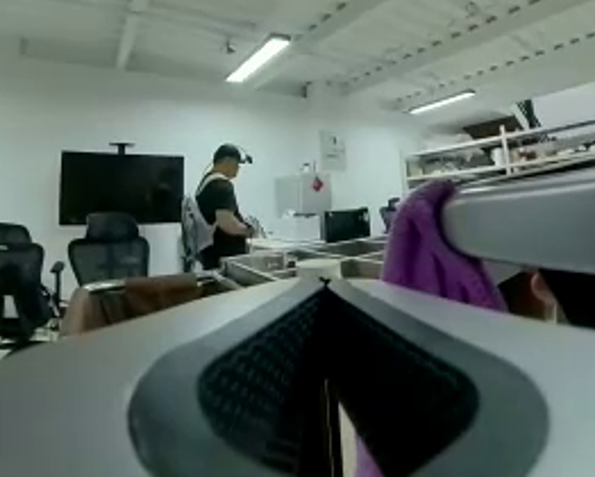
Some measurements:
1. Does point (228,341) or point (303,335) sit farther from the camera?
Point (303,335).
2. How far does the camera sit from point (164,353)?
~82 mm.
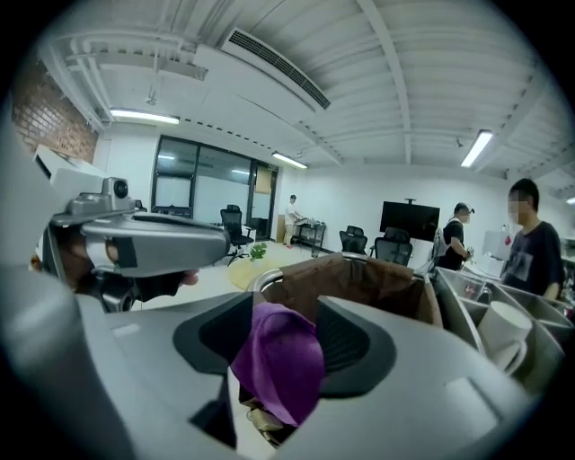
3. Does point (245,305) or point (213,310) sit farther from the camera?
Point (245,305).
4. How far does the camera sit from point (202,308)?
~60 mm.
